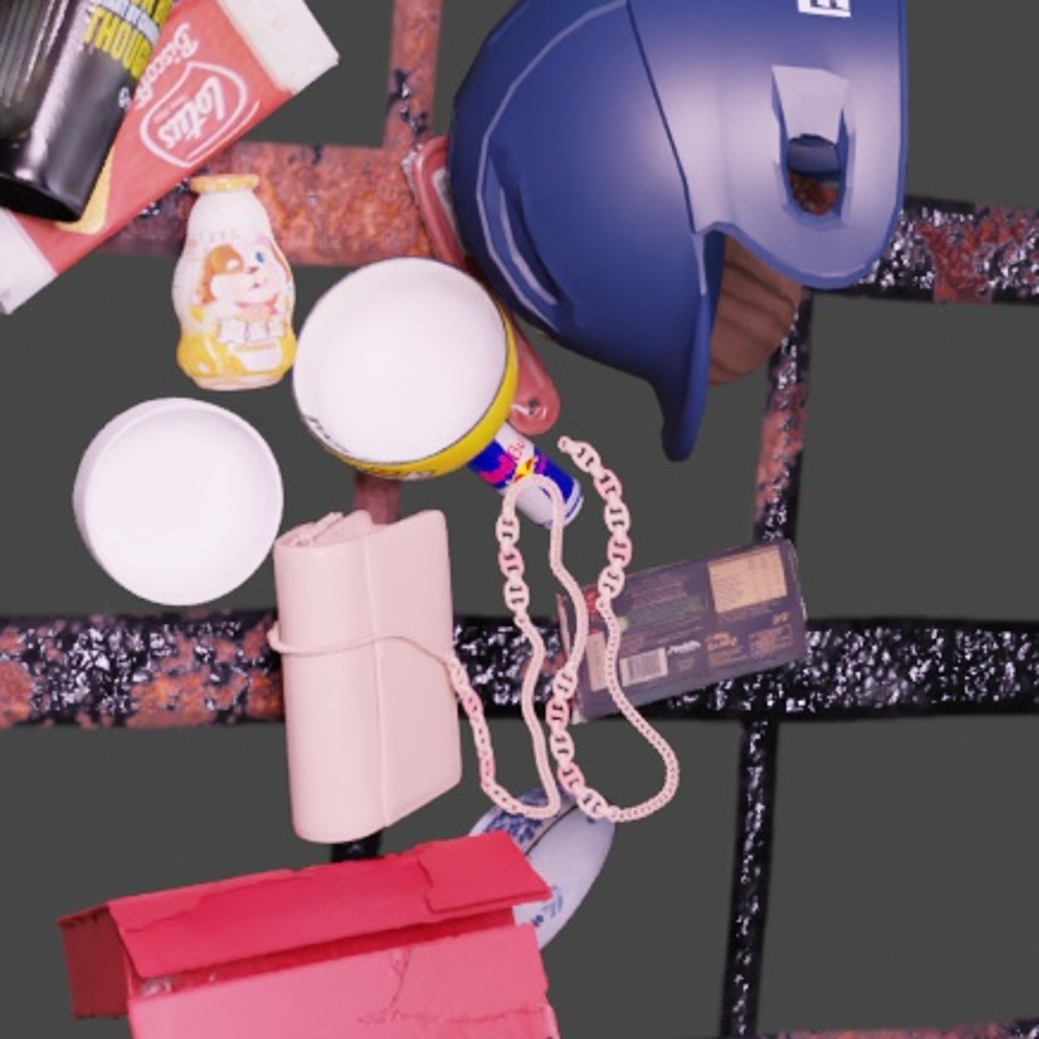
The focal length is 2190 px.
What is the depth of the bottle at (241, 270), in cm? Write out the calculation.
Endpoints: (230, 175), (236, 392)
Actual size: about 11.2 cm
Size in the image = sqrt((236 - 230)^2 + (392 - 175)^2) = 217 px
Distance = focal length * actual size / size in the image = 2190 * 11.2 / 217 = 113.0 cm
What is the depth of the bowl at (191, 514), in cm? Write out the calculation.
Endpoints: (72, 501), (284, 501)
Actual size: about 10.9 cm
Size in the image = 284 - 72 = 212 px
Distance = focal length * actual size / size in the image = 2190 * 10.9 / 212 = 112.6 cm
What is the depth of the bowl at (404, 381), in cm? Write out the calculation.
Endpoints: (291, 371), (516, 371)
Actual size: about 11.8 cm
Size in the image = 516 - 291 = 225 px
Distance = focal length * actual size / size in the image = 2190 * 11.8 / 225 = 114.9 cm
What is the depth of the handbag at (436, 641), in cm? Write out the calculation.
Endpoints: (289, 759), (678, 757)
Actual size: about 19.7 cm
Size in the image = sqrt((678 - 289)^2 + (759 - 757)^2) = 389 px
Distance = focal length * actual size / size in the image = 2190 * 19.7 / 389 = 110.9 cm
